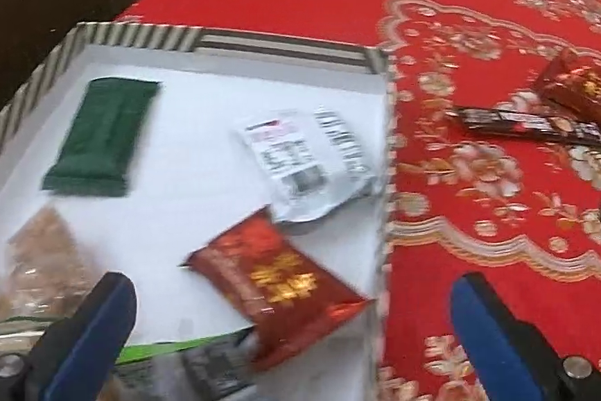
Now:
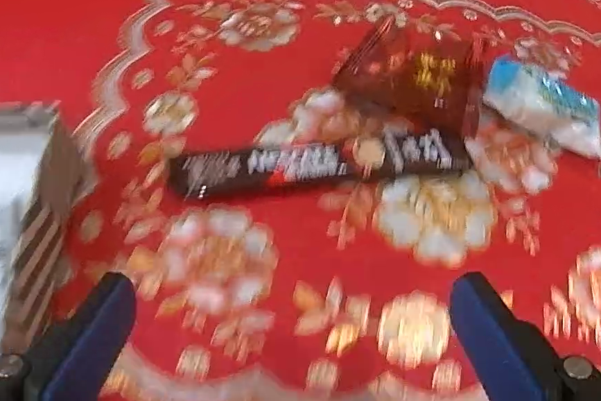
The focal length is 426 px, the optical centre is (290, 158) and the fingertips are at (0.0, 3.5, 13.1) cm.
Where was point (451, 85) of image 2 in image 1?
out of view
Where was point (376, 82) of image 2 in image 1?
[561, 86]
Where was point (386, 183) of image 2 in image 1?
[570, 146]
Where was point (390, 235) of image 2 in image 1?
[578, 173]
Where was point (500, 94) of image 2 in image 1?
out of view
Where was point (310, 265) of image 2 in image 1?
[540, 181]
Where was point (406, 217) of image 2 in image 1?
[585, 166]
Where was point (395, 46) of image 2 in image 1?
[573, 65]
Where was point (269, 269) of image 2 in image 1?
[519, 180]
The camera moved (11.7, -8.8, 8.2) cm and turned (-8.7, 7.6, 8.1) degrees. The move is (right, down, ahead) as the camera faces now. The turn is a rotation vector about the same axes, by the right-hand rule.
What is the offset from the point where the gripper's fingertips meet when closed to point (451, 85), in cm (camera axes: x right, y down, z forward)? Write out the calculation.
Match in image 1: out of view, so can't triangulate
Estimated depth ~ 19.7 cm
Right of the camera ~ 7.9 cm
Down from the camera ~ -3.6 cm
Offset = (right, down, depth) - fingertips = (7.9, -3.6, 19.7) - (0.0, 3.5, 13.1) = (7.9, -7.1, 6.6) cm
Would the fingertips close on that exact spot? no
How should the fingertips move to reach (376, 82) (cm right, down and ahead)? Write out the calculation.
Match in image 1: (561, 86)
Lens distortion: too large to triangulate
Estimated depth ~ 20.5 cm
Right of the camera = (x - centre x) * depth / focal length = (376 - 290) * 20.5 / 426 = 4.1 cm
Down from the camera = (y - centre y) * depth / focal length = (82 - 158) * 20.5 / 426 = -3.7 cm
Offset = (right, down, depth) - fingertips = (4.1, -3.7, 20.5) - (0.0, 3.5, 13.1) = (4.1, -7.2, 7.4) cm
Would the fingertips close on that exact spot? no
